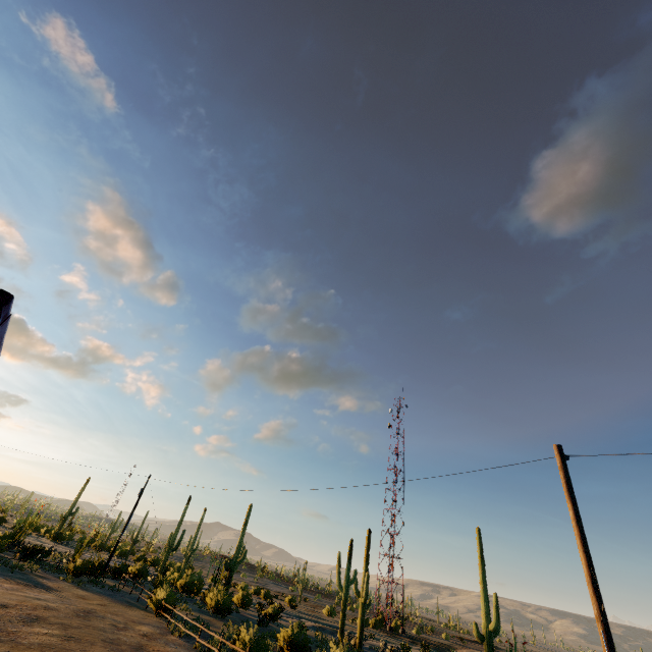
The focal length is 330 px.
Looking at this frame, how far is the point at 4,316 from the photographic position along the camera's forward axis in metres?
3.89

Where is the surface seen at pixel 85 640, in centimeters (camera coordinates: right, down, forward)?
(-928, 1210, 1255)

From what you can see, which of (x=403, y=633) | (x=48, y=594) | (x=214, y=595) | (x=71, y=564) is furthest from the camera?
(x=403, y=633)

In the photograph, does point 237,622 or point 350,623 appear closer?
point 237,622

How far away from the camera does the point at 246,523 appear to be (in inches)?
1467

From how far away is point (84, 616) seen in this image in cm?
1619

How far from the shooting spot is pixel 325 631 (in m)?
37.1

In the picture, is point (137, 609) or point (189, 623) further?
point (137, 609)

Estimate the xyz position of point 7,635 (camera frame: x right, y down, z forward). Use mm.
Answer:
(-10719, 10411, 10977)

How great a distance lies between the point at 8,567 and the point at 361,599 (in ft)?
99.2

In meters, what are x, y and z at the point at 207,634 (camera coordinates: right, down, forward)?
(-7.54, 19.57, 20.70)

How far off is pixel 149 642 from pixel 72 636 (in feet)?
12.9

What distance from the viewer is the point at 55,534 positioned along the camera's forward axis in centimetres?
5741

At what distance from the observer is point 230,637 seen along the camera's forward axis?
842 inches

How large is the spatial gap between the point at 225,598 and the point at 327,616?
5075 centimetres

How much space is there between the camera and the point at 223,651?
1655 cm

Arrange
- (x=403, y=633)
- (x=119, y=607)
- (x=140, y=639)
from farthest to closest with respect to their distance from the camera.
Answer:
1. (x=403, y=633)
2. (x=119, y=607)
3. (x=140, y=639)

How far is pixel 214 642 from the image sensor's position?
696 inches

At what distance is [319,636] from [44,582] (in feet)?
81.2

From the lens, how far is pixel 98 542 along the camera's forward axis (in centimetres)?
6888

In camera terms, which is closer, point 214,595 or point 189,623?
point 189,623

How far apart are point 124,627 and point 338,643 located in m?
21.8

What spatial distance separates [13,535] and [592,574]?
5022 cm
